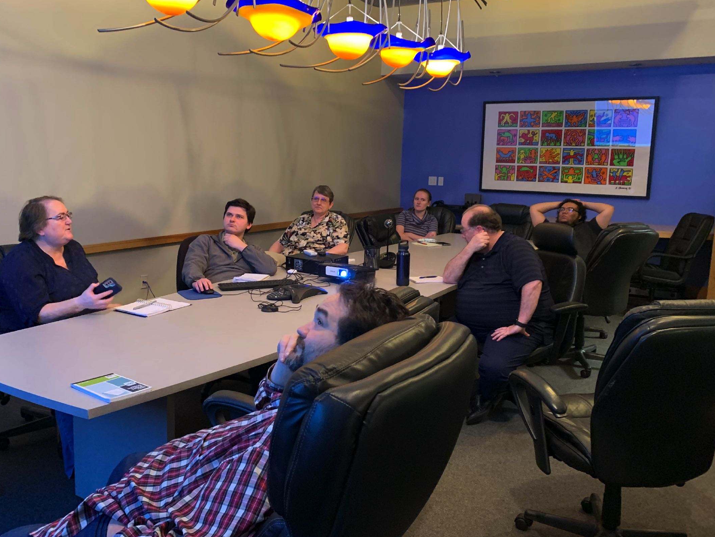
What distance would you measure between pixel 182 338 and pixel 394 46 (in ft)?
7.45

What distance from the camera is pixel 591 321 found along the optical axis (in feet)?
18.7

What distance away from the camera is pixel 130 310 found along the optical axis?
9.06ft

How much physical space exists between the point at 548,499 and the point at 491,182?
537cm

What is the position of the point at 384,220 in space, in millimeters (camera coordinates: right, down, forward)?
(179, -323, 4089)

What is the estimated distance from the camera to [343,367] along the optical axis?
983 mm

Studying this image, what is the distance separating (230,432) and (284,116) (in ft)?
15.6

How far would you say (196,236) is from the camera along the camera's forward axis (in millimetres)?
3826

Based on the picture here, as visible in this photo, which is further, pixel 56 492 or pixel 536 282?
pixel 536 282

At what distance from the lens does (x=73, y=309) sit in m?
2.62

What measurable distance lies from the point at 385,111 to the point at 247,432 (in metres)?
6.64

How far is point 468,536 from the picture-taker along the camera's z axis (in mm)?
2338

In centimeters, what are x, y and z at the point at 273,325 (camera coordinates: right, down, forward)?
(-36, 24, 261)

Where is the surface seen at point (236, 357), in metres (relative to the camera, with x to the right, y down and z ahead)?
(-0.44, 0.32, 2.19)

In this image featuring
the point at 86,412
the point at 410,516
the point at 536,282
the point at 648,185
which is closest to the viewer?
the point at 410,516

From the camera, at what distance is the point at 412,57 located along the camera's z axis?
3828 mm

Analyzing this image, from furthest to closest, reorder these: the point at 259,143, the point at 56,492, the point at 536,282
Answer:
the point at 259,143 → the point at 536,282 → the point at 56,492

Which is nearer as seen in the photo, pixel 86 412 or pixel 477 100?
pixel 86 412

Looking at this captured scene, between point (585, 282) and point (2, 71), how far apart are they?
3.82 meters

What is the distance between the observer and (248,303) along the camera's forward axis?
3.01 meters

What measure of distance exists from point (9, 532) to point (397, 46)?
10.5 feet

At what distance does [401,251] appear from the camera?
352cm

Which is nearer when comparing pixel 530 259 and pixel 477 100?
pixel 530 259
